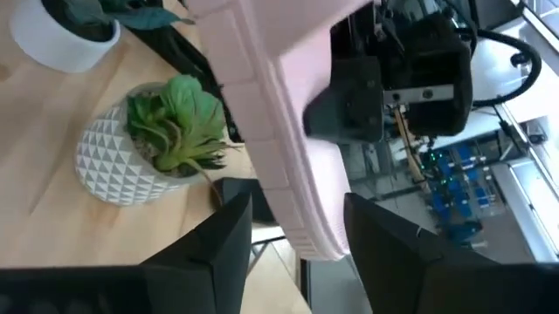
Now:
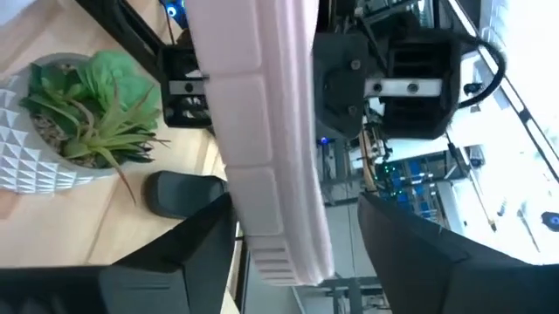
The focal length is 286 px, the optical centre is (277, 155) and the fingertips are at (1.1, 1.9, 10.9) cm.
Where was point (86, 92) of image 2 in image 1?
[168, 114]
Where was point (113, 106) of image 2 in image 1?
[193, 122]
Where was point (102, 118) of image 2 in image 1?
[185, 133]
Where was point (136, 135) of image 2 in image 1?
[211, 145]
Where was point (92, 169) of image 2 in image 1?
[178, 178]
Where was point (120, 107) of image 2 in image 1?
[197, 122]
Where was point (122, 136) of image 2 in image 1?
[201, 147]
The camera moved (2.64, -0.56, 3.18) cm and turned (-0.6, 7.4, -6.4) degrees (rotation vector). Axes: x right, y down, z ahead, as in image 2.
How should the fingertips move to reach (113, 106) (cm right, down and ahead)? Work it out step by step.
Match in image 1: (193, 122)
Lens distortion: small
With the camera's turn undone = (193, 122) rotated by (0.6, -7.4, 6.4) degrees = (156, 106)
Shift in x = 156 - 113 = 43 px
Pixels from centre = 156 - 277 = -121 px
Depth = (focal length * move right - pixels from centre * move ahead) / shift = (286 * 2.64 - (-121) * 3.18) / 43 = (755.04 - (-384.78)) / 43 = 1139.82 / 43 = 26.5 cm
Right of the camera = (x - centre x) * depth / focal length = (113 - 277) * 26.5 / 286 = -15.2 cm
Down from the camera = (y - centre y) * depth / focal length = (106 - 155) * 26.5 / 286 = -4.5 cm
Offset = (right, down, depth) - fingertips = (-15.2, -4.5, 26.5) - (1.1, 1.9, 10.9) = (-16.3, -6.4, 15.6) cm
Would the fingertips close on that exact spot? no
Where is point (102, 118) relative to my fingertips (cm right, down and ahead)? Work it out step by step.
Match in image 1: (185, 133)
Lens distortion: small
With the camera's turn undone = (185, 133) rotated by (0.6, -7.4, 6.4) degrees = (146, 116)
Shift in x = 146 - 102 = 44 px
Pixels from centre = 146 - 277 = -131 px
Depth = (focal length * move right - pixels from centre * move ahead) / shift = (286 * 2.64 - (-131) * 3.18) / 44 = (755.04 - (-416.58)) / 44 = 1171.62 / 44 = 26.6 cm
Right of the camera = (x - centre x) * depth / focal length = (102 - 277) * 26.6 / 286 = -16.3 cm
Down from the camera = (y - centre y) * depth / focal length = (118 - 155) * 26.6 / 286 = -3.4 cm
Offset = (right, down, depth) - fingertips = (-16.3, -3.4, 26.6) - (1.1, 1.9, 10.9) = (-17.4, -5.3, 15.7) cm
Would the fingertips close on that exact spot? no
